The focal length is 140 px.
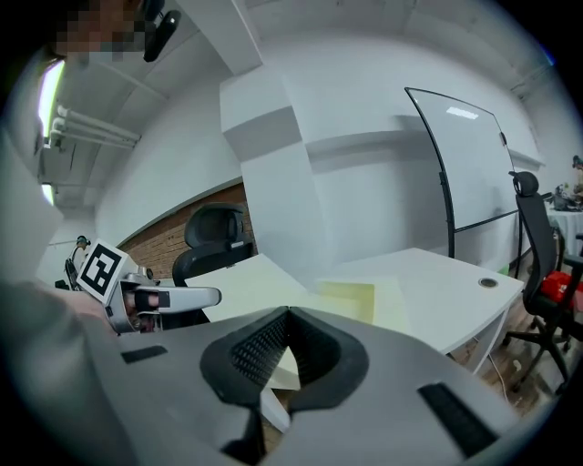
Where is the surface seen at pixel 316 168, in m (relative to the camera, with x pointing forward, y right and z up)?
(0.849, 0.166, 0.451)

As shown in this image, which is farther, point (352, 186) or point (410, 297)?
point (352, 186)

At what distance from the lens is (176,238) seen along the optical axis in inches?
44.07

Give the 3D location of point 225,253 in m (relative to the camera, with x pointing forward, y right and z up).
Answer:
(0.521, -0.266, -0.067)

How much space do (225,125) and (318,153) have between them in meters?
0.592

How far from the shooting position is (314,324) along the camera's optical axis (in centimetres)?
7.9

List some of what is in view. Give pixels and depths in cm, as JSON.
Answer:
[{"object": "folder", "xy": [350, 296], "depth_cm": 36.4}]

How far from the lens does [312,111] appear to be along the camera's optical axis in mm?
676

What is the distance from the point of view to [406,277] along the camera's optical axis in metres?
0.385

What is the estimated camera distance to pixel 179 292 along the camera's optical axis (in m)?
0.134

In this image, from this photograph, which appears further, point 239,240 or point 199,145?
point 199,145

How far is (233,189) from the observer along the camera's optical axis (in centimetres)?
95.4

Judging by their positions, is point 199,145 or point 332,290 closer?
point 332,290

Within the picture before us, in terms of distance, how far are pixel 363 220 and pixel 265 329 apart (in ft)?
3.019

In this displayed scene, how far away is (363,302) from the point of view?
32.7 centimetres

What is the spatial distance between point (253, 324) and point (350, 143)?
3.392 feet

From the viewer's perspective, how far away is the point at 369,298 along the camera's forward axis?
0.319m

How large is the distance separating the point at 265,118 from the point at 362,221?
0.826 meters
